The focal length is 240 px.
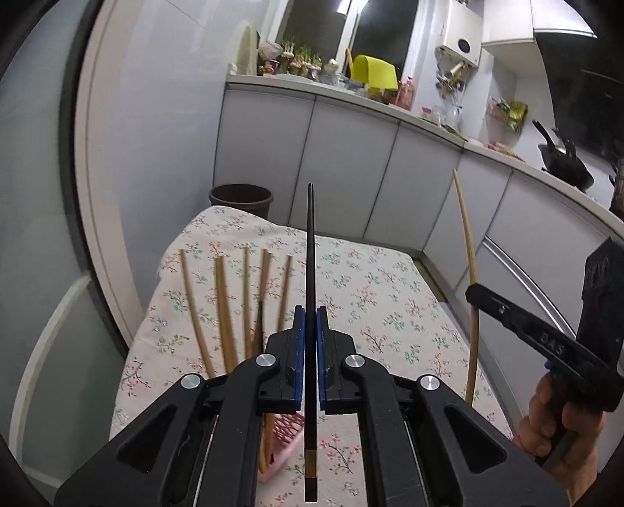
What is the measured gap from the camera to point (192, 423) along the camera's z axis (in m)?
0.049

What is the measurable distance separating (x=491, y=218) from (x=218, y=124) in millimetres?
1270

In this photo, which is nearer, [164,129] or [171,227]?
[164,129]

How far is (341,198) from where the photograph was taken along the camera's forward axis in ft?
3.746

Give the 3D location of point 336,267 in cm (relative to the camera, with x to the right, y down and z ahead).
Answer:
(5.7, 2.7, 55.9)

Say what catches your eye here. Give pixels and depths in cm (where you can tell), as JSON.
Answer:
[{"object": "dark bin", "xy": [241, 197]}, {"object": "pink lattice holder", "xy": [282, 437], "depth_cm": 18.4}, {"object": "black chopstick", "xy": [310, 250]}]

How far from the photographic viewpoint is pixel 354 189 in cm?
111.9

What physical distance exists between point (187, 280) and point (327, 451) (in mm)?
353

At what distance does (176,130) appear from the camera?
553mm

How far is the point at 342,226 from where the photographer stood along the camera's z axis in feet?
4.018

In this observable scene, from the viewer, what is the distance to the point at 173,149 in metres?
0.577

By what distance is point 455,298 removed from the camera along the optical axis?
3.318ft

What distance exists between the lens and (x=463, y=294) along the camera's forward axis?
3.139 ft

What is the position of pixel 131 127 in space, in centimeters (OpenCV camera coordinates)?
(-37.6, -26.6, 33.9)

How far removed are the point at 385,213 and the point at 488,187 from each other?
557mm

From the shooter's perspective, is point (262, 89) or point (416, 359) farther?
point (262, 89)

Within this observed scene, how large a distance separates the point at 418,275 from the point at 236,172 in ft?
2.910

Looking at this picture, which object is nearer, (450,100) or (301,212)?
(301,212)
